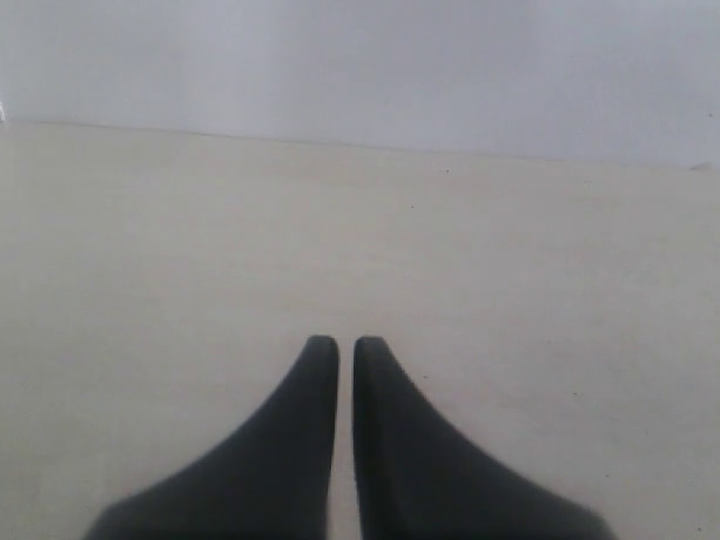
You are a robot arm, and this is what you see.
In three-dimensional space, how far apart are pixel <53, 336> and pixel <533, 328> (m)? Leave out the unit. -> 0.330
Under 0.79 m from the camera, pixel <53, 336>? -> yes
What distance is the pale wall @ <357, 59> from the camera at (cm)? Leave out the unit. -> 60.8
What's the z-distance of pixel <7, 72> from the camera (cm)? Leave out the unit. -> 64.0
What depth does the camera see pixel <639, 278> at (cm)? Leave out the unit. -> 47.7
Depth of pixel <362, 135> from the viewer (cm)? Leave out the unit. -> 66.1
